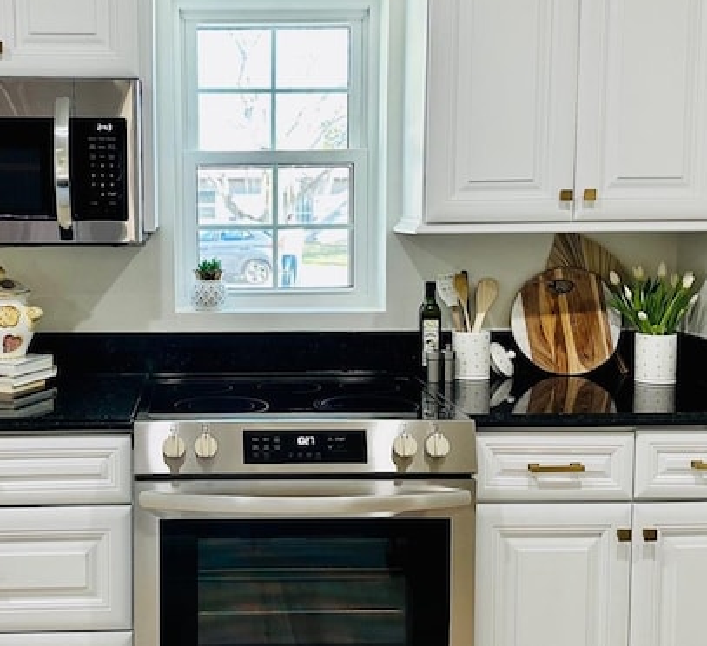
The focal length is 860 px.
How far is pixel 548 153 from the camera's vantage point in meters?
2.38

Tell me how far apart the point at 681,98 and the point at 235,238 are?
1.38m

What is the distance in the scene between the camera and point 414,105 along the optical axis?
8.18 feet

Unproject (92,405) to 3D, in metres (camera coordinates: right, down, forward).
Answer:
(-0.67, 0.21, 2.21)

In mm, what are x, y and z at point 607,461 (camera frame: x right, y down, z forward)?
(625, 339, 2190)

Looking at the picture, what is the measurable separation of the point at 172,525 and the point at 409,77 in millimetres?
1454

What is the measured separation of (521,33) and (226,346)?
1.26m

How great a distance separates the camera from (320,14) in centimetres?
269

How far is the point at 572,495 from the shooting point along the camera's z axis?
86.3 inches

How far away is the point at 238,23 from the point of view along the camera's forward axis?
2672 mm

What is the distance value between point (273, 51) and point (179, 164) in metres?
0.47

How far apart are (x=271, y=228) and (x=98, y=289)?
1.92 feet

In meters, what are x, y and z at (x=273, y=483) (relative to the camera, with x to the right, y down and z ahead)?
(-0.19, 0.38, 2.07)

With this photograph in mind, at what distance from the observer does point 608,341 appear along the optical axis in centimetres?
274

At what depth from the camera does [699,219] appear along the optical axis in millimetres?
2440

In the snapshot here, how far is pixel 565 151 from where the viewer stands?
238 centimetres

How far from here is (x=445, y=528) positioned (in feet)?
6.95

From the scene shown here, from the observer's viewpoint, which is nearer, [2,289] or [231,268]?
[2,289]

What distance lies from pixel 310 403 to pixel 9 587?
0.87 metres

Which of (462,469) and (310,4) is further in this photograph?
(310,4)

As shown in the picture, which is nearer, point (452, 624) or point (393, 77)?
point (452, 624)
